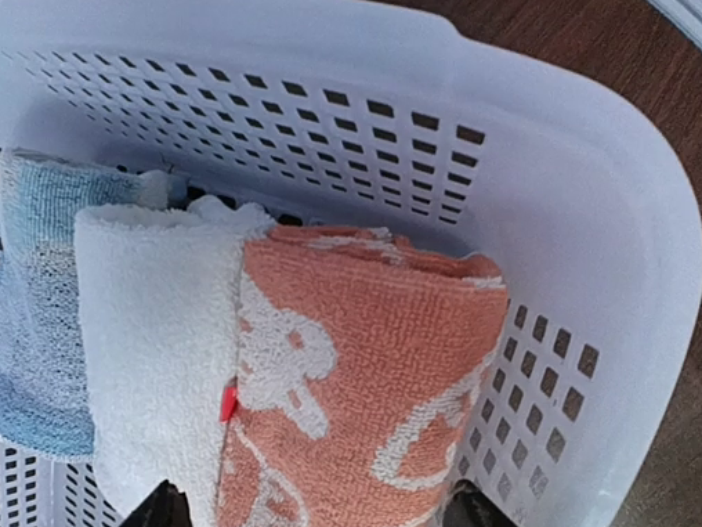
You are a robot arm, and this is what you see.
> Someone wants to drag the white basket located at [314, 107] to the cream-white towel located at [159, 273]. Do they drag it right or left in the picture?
left
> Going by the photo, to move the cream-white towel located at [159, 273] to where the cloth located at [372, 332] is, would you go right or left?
right
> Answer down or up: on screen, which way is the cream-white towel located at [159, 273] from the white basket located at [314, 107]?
down
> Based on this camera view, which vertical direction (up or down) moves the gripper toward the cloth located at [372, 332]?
up
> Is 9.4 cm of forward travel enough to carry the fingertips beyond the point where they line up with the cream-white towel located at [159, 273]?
Yes.
